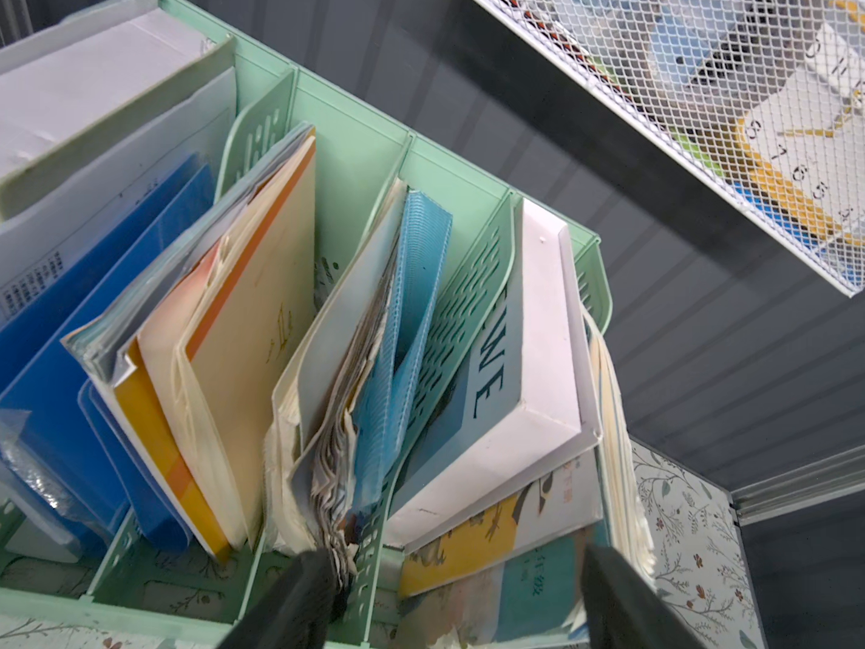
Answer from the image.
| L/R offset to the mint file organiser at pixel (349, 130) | 70 millimeters to the left |
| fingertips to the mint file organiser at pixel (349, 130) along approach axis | 248 millimeters |
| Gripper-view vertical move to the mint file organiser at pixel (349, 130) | Up |
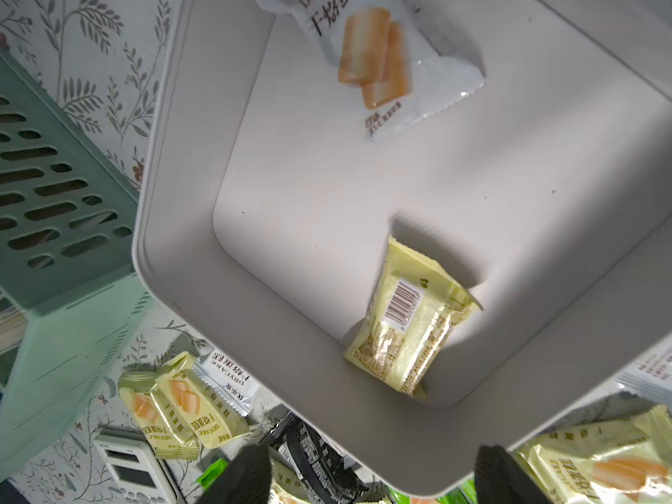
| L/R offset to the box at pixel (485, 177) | 47 millimeters to the right |
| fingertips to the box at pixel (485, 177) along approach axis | 91 millimeters |
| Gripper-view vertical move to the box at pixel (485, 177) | Up |
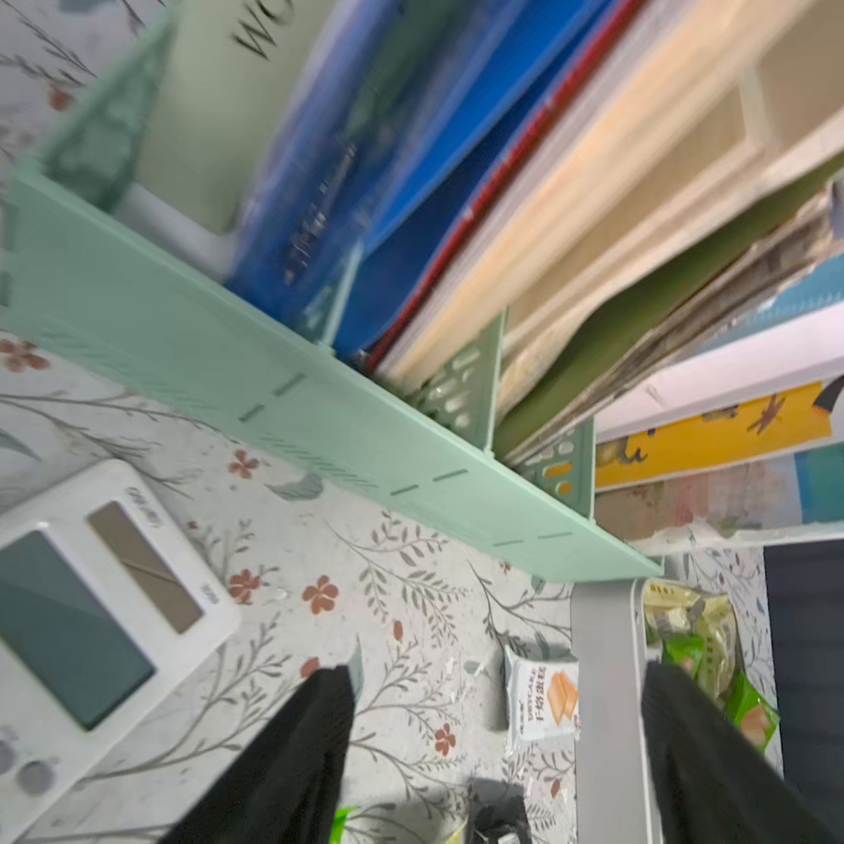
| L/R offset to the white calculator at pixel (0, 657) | 146 millimeters to the left |
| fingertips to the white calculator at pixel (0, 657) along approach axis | 34 millimeters |
